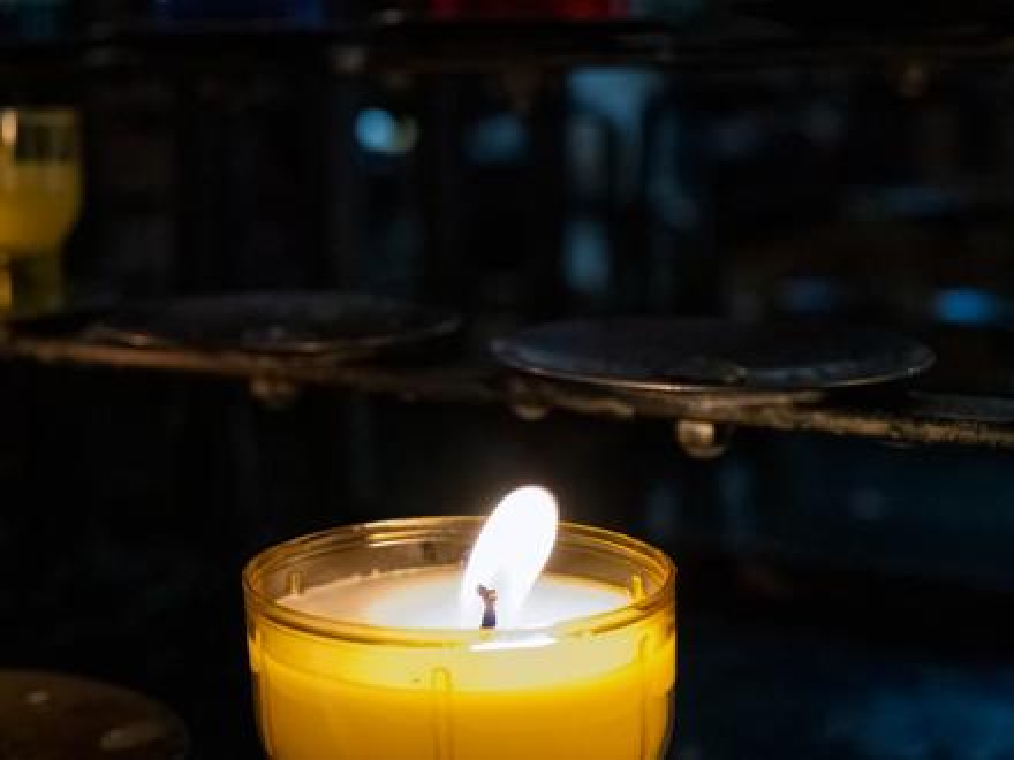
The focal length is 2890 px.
I want to know how far the round metal disc at (710, 355) is from the camera. (in centimetres) Round it. Digits only. Answer: 55
I want to know how far the spot at (10, 210) is from the camera. (in centimetres) Round it. Digits only. Answer: 63
I want to know how far the spot at (975, 42) is from the camera. (in centimetres) Round it. Digits only. Answer: 56
I want to know how far the spot at (577, 583) is from the camera. (in centimetres) Round it. Digits only. Answer: 52
I want to know how far the spot at (740, 399) is from the camera. (in centimetres) Round it. Digits only. Answer: 52
